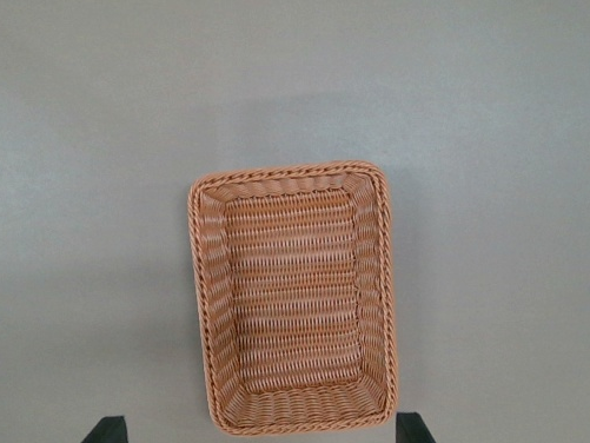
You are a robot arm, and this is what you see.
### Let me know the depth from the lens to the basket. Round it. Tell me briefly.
Roughly 61 cm from the viewpoint.

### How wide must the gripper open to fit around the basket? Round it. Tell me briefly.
24 cm or so.

